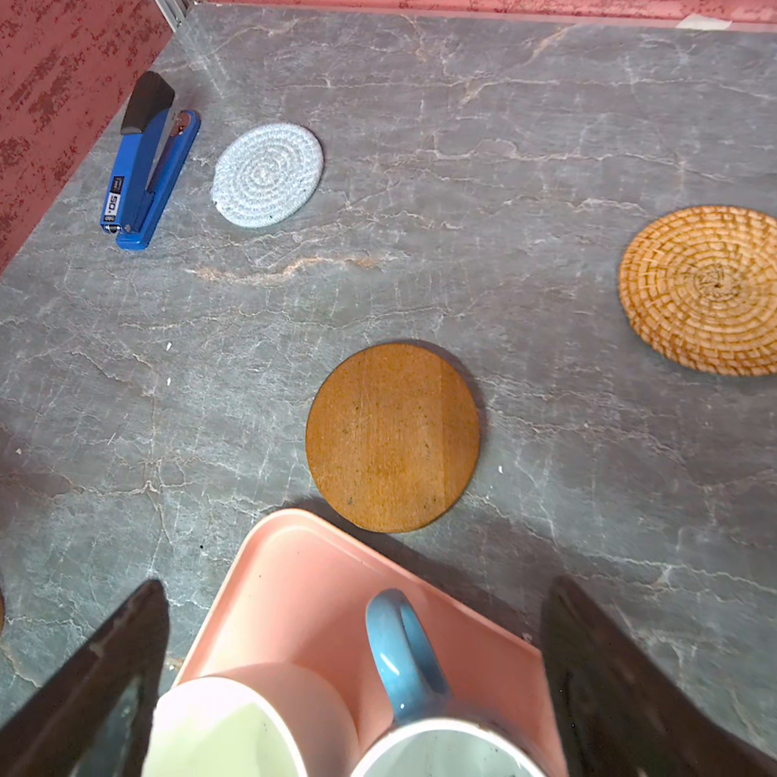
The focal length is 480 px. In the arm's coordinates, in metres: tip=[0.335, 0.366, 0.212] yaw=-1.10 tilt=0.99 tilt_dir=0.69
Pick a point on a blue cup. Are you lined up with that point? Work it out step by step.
Blue cup: pixel (404, 653)
Spot straight below the gripper: (455, 608)
Gap right in the picture ≈ -0.010 m
Gap up in the picture ≈ -0.014 m
Picture right, in the arm's axes = (cos(yaw), sin(yaw)) = (cos(-1.10), sin(-1.10)) = (0.454, -0.891)
Picture up, in the arm's axes = (-sin(yaw), cos(yaw)) = (0.891, 0.454)
Move = gap right · picture right + gap up · picture up = -0.010 · (0.454, -0.891) + (-0.014) · (0.891, 0.454) = (-0.017, 0.003) m
New position = tip + move = (0.335, 0.366) + (-0.017, 0.003) = (0.318, 0.369) m
Length of the move = √((-0.017)² + 0.003²) = 0.017 m
Lined up (within 0.02 m)? 0.017 < 0.02, so yes
